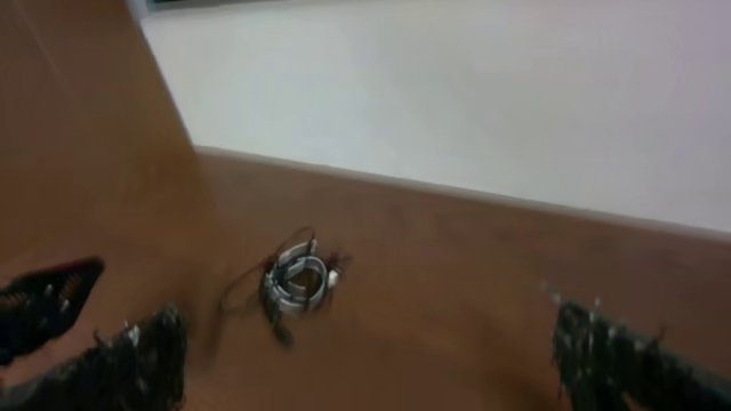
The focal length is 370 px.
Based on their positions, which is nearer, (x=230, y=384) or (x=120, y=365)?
(x=120, y=365)

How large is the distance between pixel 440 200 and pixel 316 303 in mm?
319

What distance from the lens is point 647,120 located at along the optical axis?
0.514 m

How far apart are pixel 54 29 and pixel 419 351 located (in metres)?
0.960

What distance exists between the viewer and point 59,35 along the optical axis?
2.566 ft

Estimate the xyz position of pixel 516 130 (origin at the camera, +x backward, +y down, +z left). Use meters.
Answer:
(-0.603, -0.120, -0.252)

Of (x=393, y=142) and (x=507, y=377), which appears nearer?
(x=507, y=377)

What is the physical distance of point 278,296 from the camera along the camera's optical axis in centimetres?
55.9

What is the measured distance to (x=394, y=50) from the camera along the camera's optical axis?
2.038 ft

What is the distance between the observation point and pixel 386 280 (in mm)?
581

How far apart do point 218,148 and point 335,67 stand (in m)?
0.485

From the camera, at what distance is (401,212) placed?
0.714 m

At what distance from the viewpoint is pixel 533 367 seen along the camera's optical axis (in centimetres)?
43.6

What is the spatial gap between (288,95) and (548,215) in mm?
562

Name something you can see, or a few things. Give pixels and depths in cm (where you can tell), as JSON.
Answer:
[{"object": "cables", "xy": [299, 280]}, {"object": "white wall", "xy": [457, 91], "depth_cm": 61.1}]

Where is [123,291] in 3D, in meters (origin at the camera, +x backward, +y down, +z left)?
(-0.643, 0.154, 0.417)

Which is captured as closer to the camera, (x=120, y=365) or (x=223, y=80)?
(x=120, y=365)

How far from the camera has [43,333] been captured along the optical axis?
0.347 meters
